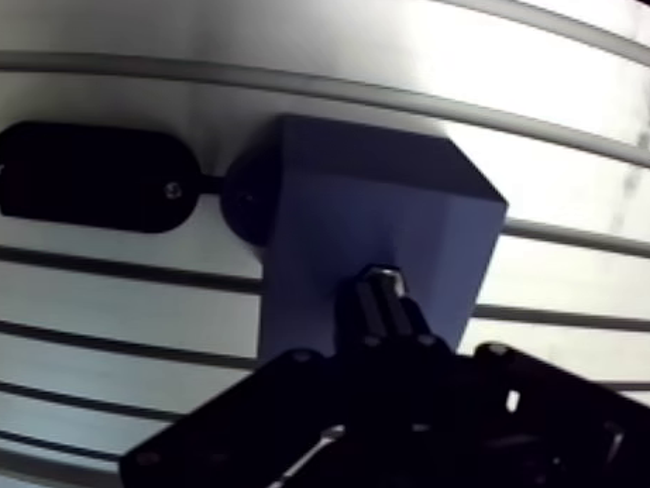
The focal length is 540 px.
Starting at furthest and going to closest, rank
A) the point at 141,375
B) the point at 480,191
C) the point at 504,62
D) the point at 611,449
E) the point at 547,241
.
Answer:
the point at 141,375 → the point at 547,241 → the point at 504,62 → the point at 480,191 → the point at 611,449

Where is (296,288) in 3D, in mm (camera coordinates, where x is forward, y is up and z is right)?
(180, -15, -9)

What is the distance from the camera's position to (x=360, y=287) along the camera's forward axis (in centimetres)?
17.2

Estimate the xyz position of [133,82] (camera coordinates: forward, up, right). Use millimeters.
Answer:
(210, 68, -79)

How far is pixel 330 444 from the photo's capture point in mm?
103

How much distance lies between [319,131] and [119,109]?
0.088 m

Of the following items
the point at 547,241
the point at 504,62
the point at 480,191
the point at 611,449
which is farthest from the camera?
the point at 547,241

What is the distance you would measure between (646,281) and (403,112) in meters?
0.181

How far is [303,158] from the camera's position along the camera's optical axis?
172mm

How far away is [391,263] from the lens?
178 millimetres

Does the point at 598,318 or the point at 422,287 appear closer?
the point at 422,287

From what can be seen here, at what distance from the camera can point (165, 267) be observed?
0.848 feet

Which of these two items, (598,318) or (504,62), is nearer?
(504,62)

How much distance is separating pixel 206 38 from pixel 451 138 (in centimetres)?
11.3

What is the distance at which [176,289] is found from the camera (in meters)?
0.259

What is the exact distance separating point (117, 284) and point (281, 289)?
0.116m

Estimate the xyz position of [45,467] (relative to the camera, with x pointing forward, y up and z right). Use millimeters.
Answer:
(320, -158, -193)

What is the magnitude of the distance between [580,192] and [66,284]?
0.863 feet

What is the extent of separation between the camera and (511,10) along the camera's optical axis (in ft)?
0.691

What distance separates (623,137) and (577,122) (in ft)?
0.100

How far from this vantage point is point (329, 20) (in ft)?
0.670

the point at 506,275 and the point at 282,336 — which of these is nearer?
the point at 282,336

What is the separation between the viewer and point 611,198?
250 millimetres
